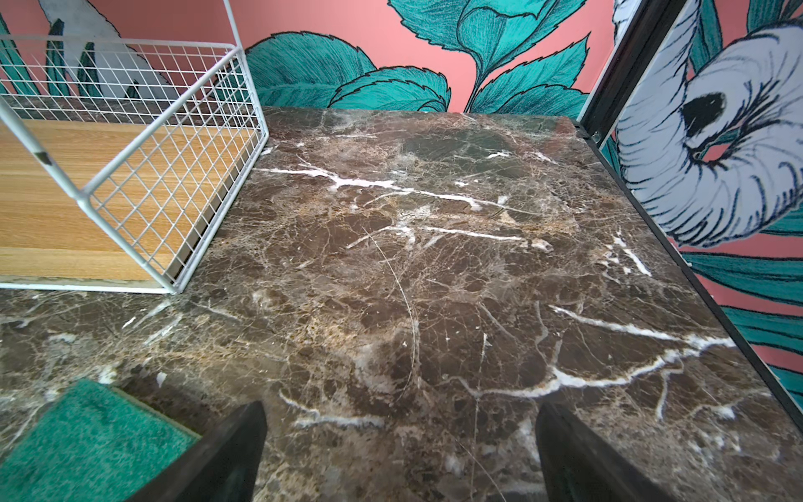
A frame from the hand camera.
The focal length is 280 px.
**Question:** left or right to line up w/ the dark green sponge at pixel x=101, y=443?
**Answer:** left

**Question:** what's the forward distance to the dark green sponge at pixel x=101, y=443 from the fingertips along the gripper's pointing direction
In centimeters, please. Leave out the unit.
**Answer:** 1.7

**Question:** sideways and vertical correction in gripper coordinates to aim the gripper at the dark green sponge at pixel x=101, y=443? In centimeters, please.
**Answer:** left 13.1; down 3.7

